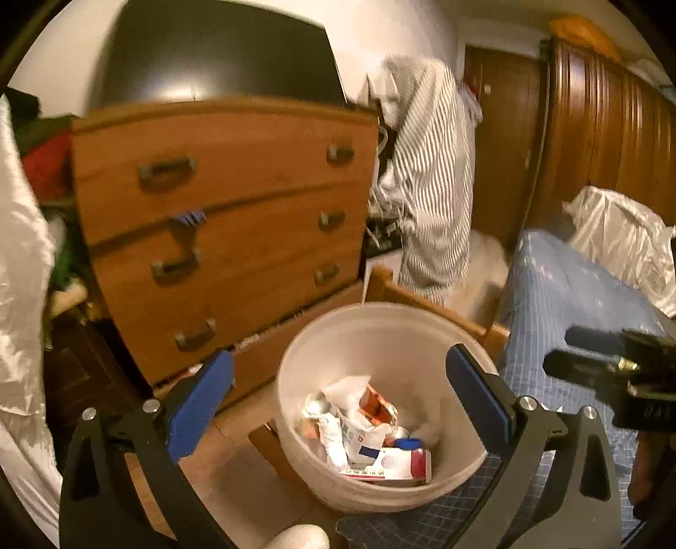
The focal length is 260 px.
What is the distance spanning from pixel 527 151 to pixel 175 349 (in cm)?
275.5

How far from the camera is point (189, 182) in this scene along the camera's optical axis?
35.3cm

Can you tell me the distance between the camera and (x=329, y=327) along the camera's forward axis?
0.995 ft

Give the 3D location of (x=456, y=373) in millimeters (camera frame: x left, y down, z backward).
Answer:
(-50, 40, -99)

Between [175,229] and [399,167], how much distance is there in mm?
969

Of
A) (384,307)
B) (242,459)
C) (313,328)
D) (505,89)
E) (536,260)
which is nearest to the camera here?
(313,328)

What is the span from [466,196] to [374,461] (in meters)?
1.56

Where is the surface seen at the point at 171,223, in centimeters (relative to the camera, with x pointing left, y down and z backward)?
(28.6, -9.7, -36.3)

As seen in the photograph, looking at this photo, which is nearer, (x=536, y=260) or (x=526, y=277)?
(x=526, y=277)

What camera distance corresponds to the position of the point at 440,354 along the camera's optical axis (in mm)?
313

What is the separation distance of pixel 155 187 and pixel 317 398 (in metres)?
0.40

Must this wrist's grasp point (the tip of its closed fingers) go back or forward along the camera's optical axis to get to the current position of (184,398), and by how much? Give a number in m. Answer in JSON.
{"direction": "back", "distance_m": 0.061}

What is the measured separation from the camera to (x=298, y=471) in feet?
0.58

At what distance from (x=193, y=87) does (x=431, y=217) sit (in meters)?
1.03

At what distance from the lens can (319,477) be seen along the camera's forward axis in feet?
0.52

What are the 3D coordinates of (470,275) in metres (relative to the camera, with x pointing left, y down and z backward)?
(-0.838, -0.035, -1.549)

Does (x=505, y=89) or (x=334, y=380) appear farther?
(x=505, y=89)

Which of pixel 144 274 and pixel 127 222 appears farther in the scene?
pixel 144 274

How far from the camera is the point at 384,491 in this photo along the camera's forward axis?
0.14 metres

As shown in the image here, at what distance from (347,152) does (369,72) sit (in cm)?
85.7

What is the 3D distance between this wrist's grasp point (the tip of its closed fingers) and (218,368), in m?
0.06

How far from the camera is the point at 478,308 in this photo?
124.5 centimetres

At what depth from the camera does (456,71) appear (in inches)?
66.96

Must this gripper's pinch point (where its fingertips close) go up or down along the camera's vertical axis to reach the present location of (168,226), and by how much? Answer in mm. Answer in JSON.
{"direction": "up", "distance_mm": 126}

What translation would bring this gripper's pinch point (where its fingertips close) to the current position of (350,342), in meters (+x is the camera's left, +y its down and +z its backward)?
(-0.011, 0.046, -0.203)

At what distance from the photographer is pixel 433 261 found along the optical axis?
1147mm

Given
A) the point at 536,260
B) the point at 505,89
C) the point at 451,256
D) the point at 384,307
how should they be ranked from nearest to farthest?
the point at 384,307 < the point at 536,260 < the point at 451,256 < the point at 505,89
